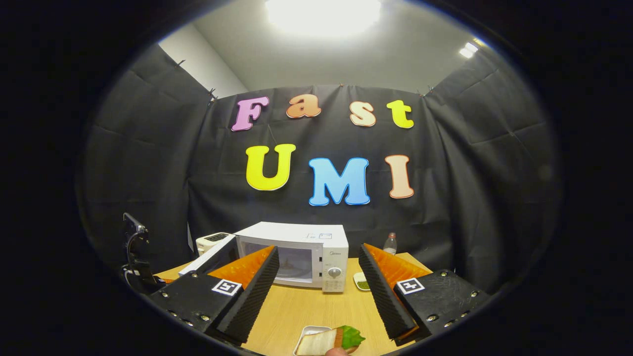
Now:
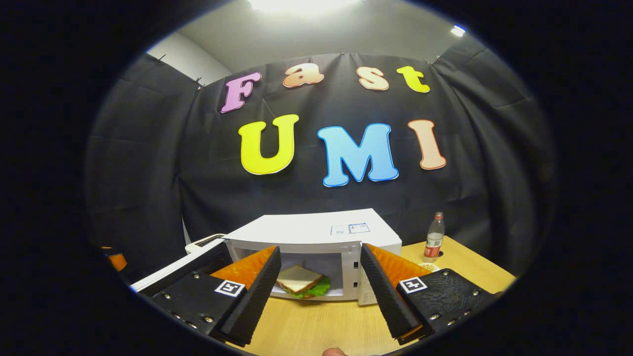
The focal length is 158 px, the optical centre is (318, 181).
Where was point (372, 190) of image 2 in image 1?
[346, 211]
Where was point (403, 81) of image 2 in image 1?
[390, 117]
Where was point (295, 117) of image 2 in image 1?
[293, 147]
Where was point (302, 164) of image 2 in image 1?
[294, 185]
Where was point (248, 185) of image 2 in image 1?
[249, 196]
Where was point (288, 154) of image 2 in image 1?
[284, 176]
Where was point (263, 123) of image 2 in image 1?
[266, 148]
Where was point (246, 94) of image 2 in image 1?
[254, 117]
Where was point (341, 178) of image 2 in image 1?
[323, 199]
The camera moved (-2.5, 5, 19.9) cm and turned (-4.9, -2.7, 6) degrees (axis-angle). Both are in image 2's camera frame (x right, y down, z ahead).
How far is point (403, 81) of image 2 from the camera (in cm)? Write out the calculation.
In image 1: (390, 117)
Lens distortion: too large to triangulate
Depth ~ 66.2 cm
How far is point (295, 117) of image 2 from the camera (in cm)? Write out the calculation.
In image 1: (293, 147)
Lens distortion: too large to triangulate
Depth ~ 69.6 cm
